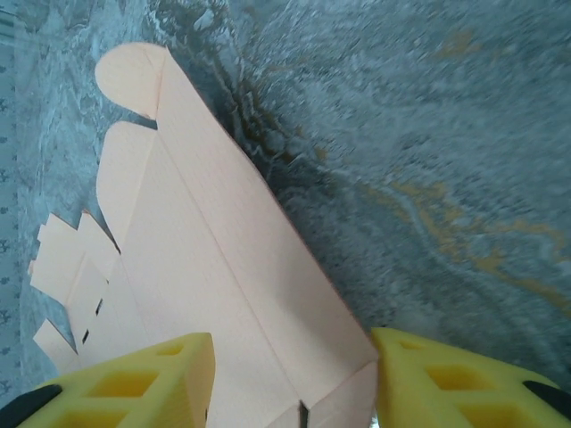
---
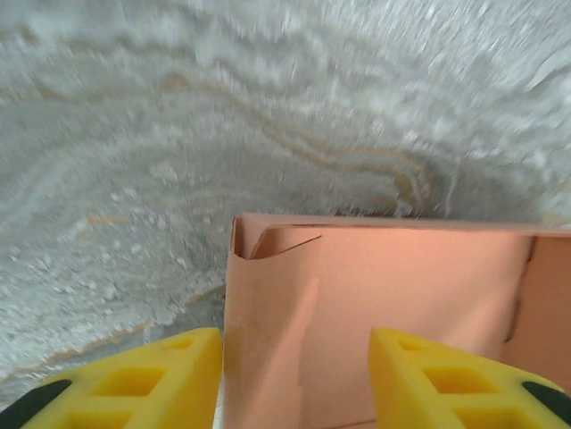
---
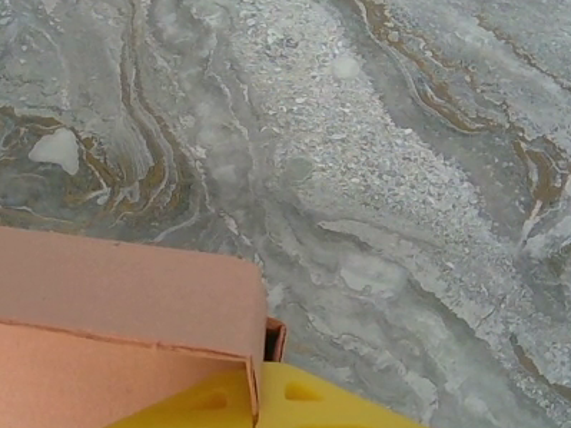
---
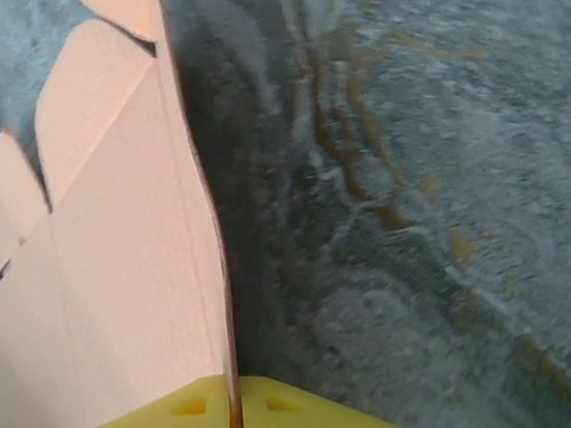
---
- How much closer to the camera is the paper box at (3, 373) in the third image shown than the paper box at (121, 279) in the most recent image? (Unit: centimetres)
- 7.7 cm
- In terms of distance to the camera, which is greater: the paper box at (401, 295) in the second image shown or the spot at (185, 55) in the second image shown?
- The paper box at (401, 295) in the second image shown
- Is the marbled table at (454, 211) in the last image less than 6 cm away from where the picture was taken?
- No
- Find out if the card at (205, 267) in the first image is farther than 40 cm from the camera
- No
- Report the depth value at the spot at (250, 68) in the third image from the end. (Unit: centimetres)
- About 13.5 cm
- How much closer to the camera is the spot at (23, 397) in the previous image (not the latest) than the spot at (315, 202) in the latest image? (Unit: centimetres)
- 2.7 cm
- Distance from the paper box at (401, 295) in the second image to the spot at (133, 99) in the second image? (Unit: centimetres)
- About 14.0 cm
